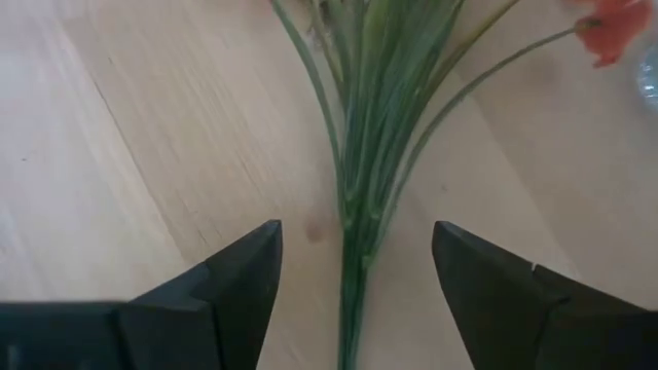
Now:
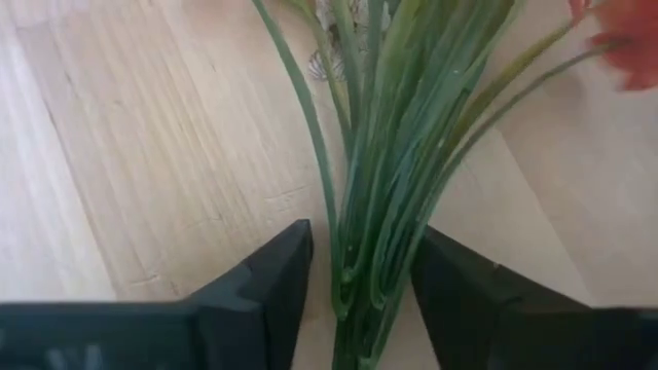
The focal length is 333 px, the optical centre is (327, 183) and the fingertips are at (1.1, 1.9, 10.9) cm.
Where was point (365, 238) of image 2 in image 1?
[360, 168]
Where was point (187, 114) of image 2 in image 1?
[210, 85]
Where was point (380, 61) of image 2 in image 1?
[365, 30]
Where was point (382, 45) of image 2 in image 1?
[366, 16]
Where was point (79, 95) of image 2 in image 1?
[121, 74]
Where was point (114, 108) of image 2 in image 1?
[151, 83]
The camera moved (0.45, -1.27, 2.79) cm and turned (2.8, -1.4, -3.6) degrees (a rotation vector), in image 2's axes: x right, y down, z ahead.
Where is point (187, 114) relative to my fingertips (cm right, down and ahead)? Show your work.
In image 1: (210, 85)
Lens distortion: small
Corrected for the turn = (210, 85) rotated by (-2.8, 1.4, 3.6) degrees = (226, 96)
Parallax in x = 226 - 187 = 39 px
Pixels from centre = 226 - 327 = -101 px
Depth = (focal length * move right - pixels from centre * move ahead) / parallax = (333 * 0.45 - (-101) * 2.79) / 39 = (149.85 - (-281.79)) / 39 = 431.64 / 39 = 11.1 cm
Right of the camera = (x - centre x) * depth / focal length = (187 - 327) * 11.1 / 333 = -4.7 cm
Down from the camera = (y - centre y) * depth / focal length = (114 - 183) * 11.1 / 333 = -2.3 cm
Offset = (right, down, depth) - fingertips = (-4.7, -2.3, 11.1) - (1.1, 1.9, 10.9) = (-5.8, -4.2, 0.2) cm
Between the fingers? no
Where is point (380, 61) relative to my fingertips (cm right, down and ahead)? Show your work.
In image 1: (365, 30)
Lens distortion: small
Corrected for the turn = (365, 30) rotated by (-2.8, 1.4, 3.6) degrees = (381, 52)
Parallax in y = 52 - 61 = -9 px, too small to triangulate
Depth ~ 10.2 cm
Right of the camera = (x - centre x) * depth / focal length = (380 - 327) * 10.2 / 333 = 1.6 cm
Down from the camera = (y - centre y) * depth / focal length = (61 - 183) * 10.2 / 333 = -3.7 cm
Offset = (right, down, depth) - fingertips = (1.6, -3.7, 10.2) - (1.1, 1.9, 10.9) = (0.5, -5.6, -0.7) cm
Between the fingers? no
